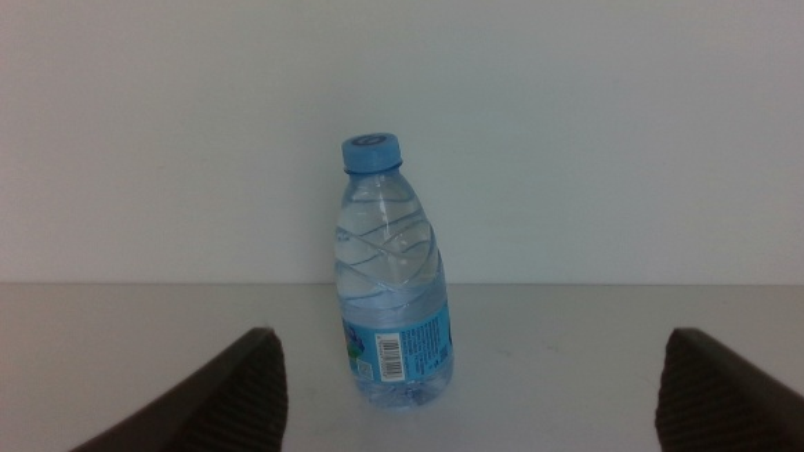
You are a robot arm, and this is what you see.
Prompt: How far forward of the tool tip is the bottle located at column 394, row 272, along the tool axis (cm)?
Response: 22.9 cm forward.

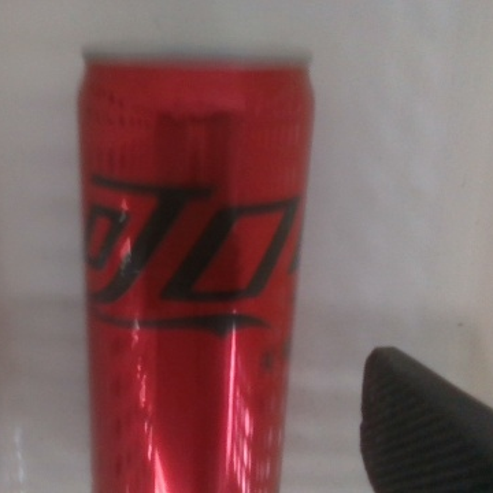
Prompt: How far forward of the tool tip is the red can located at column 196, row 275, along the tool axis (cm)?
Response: 5.2 cm forward.

